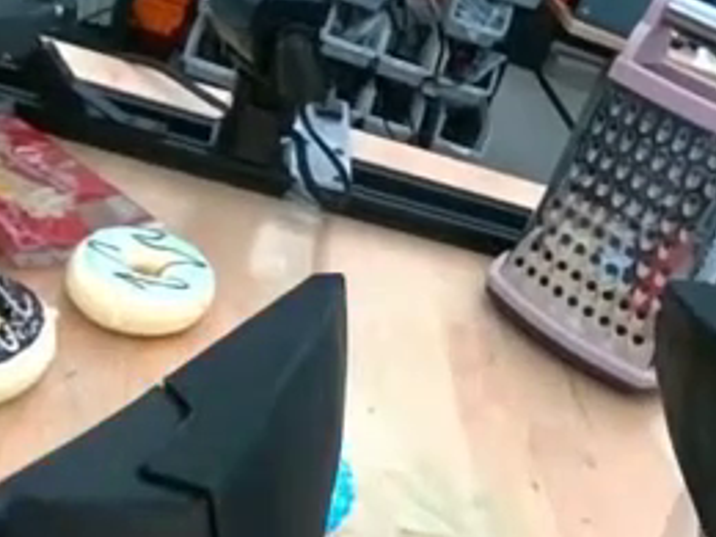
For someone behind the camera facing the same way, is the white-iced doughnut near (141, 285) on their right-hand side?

no

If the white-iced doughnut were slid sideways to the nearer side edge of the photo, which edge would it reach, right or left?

left

